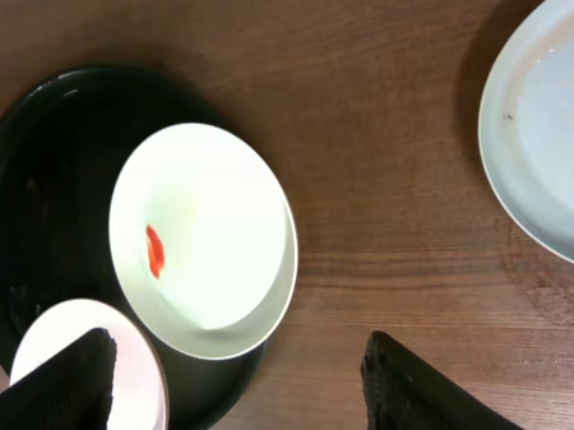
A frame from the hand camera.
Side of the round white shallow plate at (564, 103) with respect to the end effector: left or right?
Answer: right
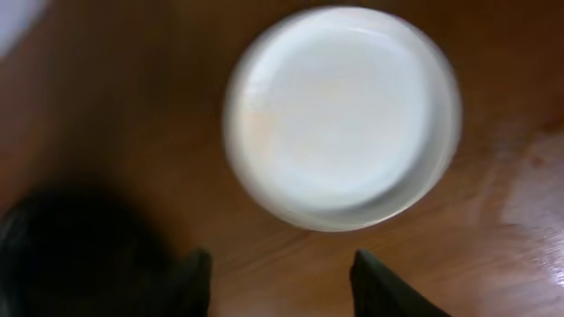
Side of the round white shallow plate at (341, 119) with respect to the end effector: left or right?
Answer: right
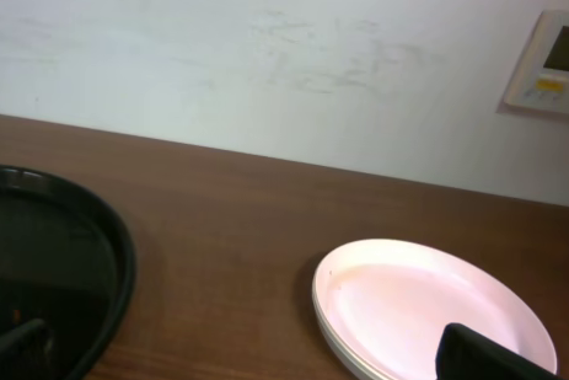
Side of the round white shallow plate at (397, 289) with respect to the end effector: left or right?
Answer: right
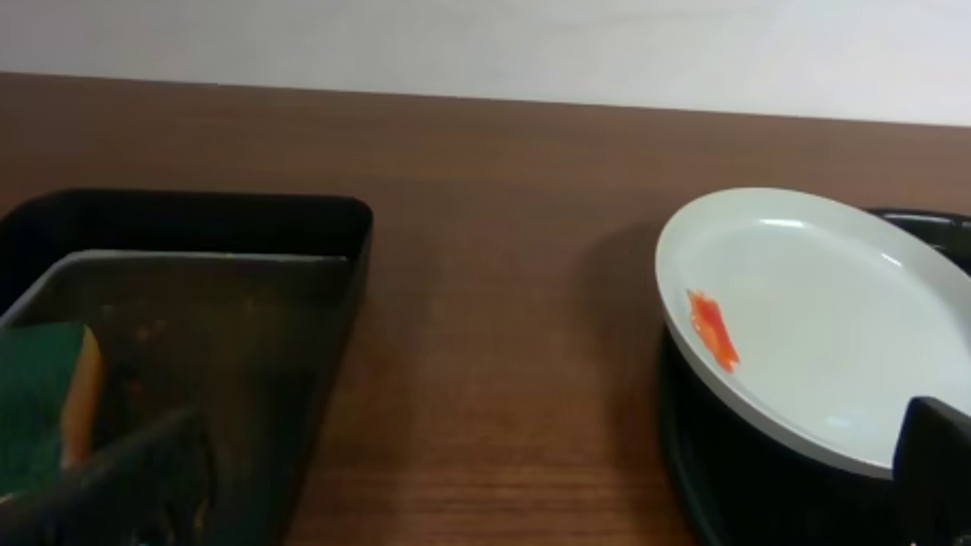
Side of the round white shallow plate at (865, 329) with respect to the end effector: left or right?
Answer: right
